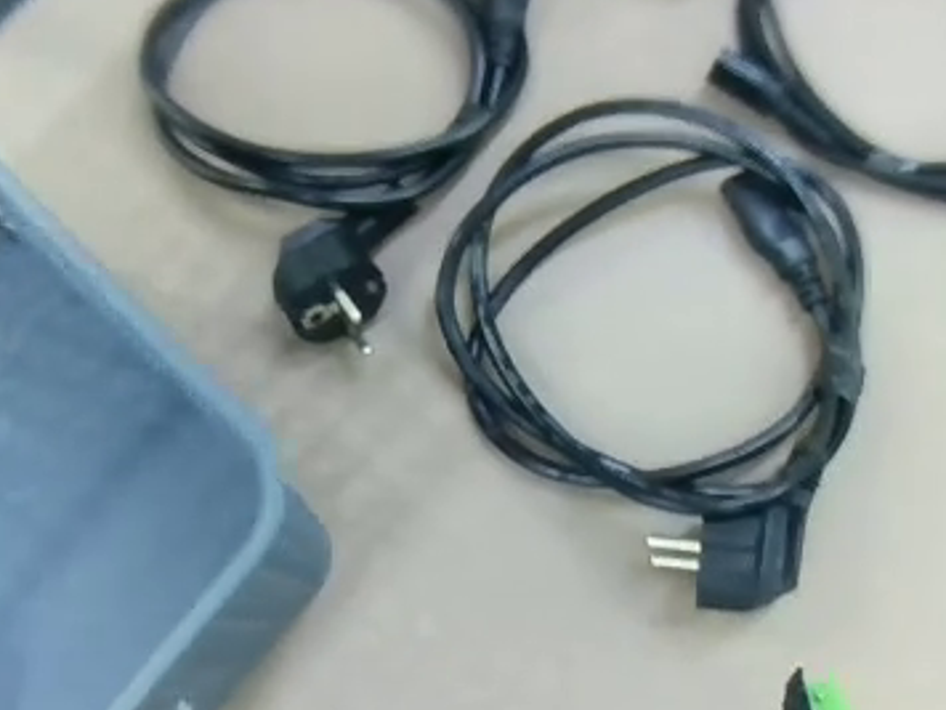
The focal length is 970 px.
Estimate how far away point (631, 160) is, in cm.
36.7
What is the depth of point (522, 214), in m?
0.36
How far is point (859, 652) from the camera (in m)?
0.34
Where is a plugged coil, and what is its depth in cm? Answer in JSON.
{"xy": [652, 323], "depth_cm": 35.6}
